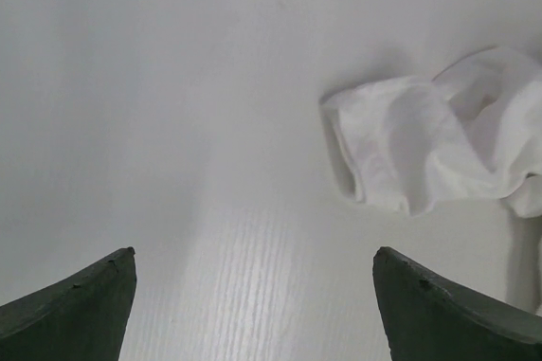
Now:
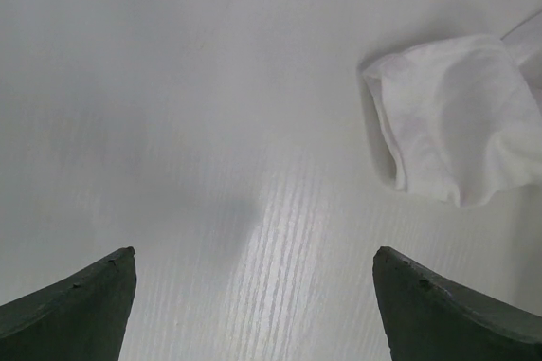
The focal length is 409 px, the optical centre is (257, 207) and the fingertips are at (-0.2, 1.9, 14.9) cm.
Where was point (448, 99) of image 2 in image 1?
[394, 126]
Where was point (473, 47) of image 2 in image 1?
[408, 85]
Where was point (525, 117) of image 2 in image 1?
[454, 139]
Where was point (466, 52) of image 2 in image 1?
[404, 89]
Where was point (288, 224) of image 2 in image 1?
[266, 231]
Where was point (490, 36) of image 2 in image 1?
[421, 76]
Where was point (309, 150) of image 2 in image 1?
[281, 168]
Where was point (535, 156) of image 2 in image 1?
[466, 172]
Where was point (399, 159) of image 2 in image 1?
[357, 176]
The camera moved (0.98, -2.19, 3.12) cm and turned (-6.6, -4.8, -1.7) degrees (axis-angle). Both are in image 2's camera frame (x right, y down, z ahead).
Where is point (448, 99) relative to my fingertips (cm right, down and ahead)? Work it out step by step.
In image 1: (394, 126)
Lens distortion: small
Corrected for the turn = (394, 126) rotated by (6.6, 4.8, 1.7) degrees = (441, 77)
Shift in y = 77 - 99 = -22 px
Pixels from centre = 77 - 207 = -130 px
Depth = (focal length * move down - pixels from centre * move ahead) / shift = (409 * (-2.19) - (-130) * 3.12) / (-22) = (-895.71 - (-405.6)) / (-22) = -490.11 / (-22) = 22.3 cm
Right of the camera = (x - centre x) * depth / focal length = (448 - 257) * 22.3 / 409 = 10.4 cm
Down from the camera = (y - centre y) * depth / focal length = (99 - 207) * 22.3 / 409 = -5.9 cm
Offset = (right, down, depth) - fingertips = (10.4, -5.9, 22.3) - (-0.2, 1.9, 14.9) = (10.6, -7.8, 7.4) cm
If I closed now, would that point be between the fingertips? no
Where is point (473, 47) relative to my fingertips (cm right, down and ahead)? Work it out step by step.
In image 1: (408, 85)
Lens distortion: small
Corrected for the turn = (408, 85) rotated by (6.6, 4.8, 1.7) degrees = (461, 31)
Shift in y = 31 - 47 = -16 px
Pixels from centre = 31 - 207 = -176 px
Depth = (focal length * move down - pixels from centre * move ahead) / shift = (409 * (-2.19) - (-176) * 3.12) / (-16) = (-895.71 - (-549.12)) / (-16) = -346.59 / (-16) = 21.7 cm
Right of the camera: about 11.6 cm
Down from the camera: about -8.6 cm
Offset = (right, down, depth) - fingertips = (11.6, -8.6, 21.7) - (-0.2, 1.9, 14.9) = (11.8, -10.5, 6.8) cm
If I closed now, would that point be between the fingertips? no
